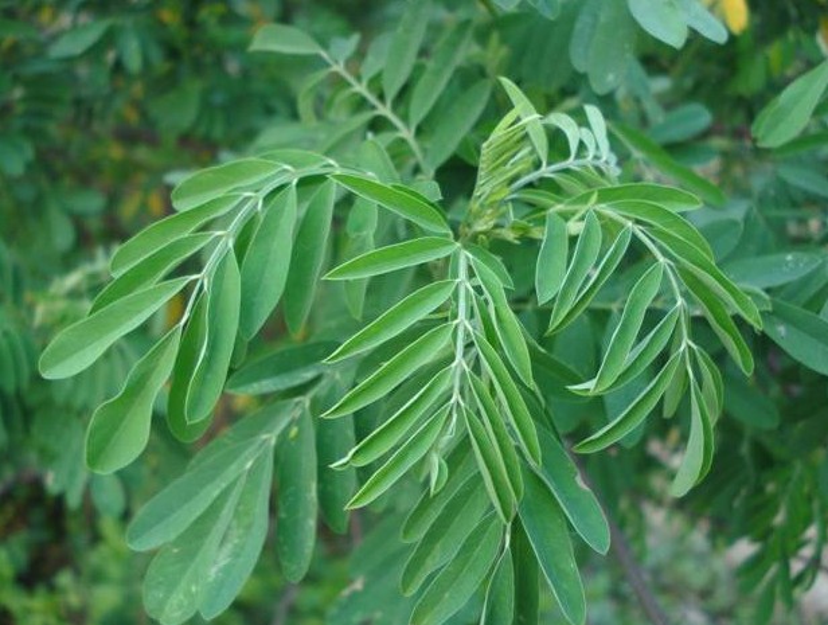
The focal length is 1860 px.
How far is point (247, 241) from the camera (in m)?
0.364
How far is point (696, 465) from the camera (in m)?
0.344
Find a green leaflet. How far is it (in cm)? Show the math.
Location: (297, 497)
Edges: (293, 581), (305, 407)
Size in the image = √((305 − 293)² + (581 − 407)²) = 174 px
True size ≈ 3.6 cm
Distance from the camera = focal length × true size ÷ size in the image = 1860 × 3.6 ÷ 174 = 38.5 cm
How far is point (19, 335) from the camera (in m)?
0.476
